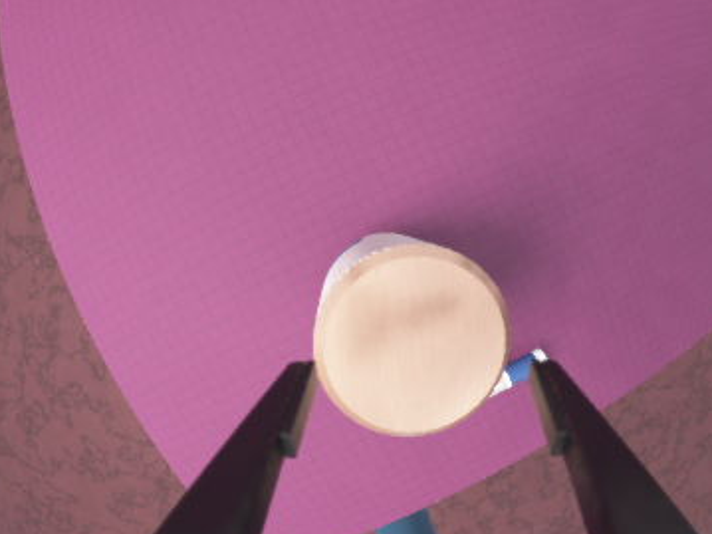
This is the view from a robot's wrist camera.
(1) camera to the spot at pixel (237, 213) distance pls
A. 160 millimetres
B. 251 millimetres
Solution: B.
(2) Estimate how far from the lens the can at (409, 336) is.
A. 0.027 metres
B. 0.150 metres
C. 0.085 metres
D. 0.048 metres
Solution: B.
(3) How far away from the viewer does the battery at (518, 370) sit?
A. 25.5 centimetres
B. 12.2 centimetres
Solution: A.
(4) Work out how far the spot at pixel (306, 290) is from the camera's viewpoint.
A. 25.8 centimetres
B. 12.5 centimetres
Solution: A.
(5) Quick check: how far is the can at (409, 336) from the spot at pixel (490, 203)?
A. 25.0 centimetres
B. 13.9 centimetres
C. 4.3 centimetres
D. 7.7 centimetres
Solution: B.
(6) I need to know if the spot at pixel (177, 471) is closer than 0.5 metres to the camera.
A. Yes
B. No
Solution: A.
